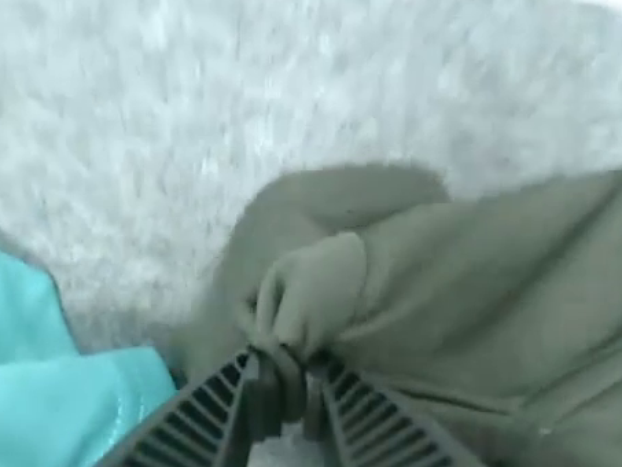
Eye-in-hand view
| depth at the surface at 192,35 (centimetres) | 20 |
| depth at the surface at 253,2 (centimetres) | 21 |
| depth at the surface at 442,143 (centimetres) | 20 |
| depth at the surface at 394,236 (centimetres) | 16 |
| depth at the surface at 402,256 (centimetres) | 16 |
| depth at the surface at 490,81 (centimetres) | 21 |
